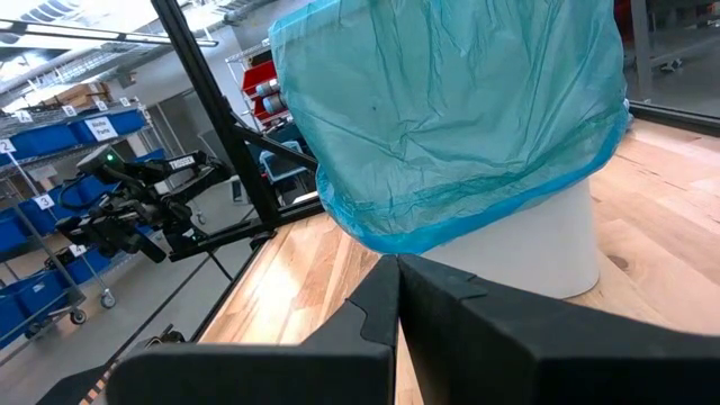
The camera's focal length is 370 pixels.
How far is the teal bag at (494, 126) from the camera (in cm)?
27.0
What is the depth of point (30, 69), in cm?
410.9
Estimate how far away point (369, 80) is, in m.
0.251
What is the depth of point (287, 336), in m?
0.425
